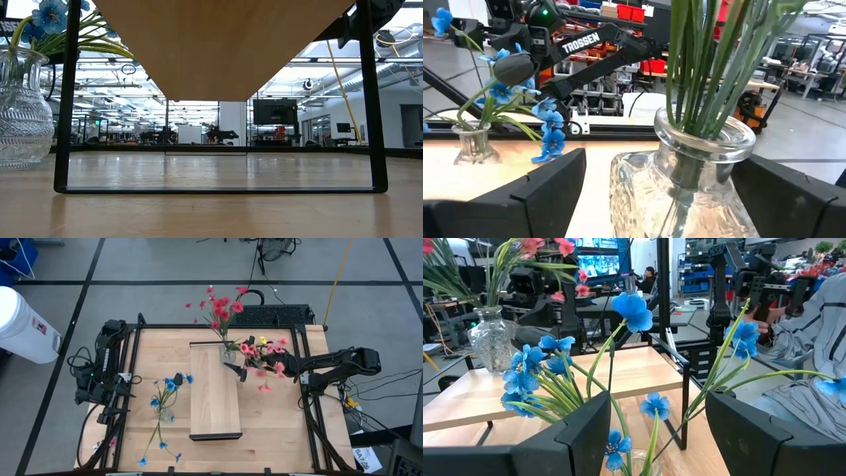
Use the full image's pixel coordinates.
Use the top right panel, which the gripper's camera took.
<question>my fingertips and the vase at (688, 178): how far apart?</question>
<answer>0.8 inches</answer>
